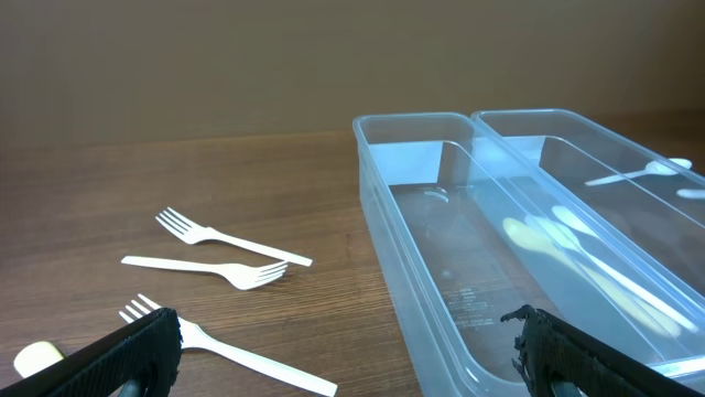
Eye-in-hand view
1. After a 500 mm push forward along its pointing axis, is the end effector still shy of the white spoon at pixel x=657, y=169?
no
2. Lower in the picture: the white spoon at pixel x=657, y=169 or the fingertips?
In the picture, the fingertips appear lower than the white spoon at pixel x=657, y=169.
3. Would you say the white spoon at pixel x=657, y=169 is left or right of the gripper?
The white spoon at pixel x=657, y=169? right.
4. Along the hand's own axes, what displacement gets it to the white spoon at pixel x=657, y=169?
The gripper should go 276 mm right, 45 mm down and 231 mm forward.
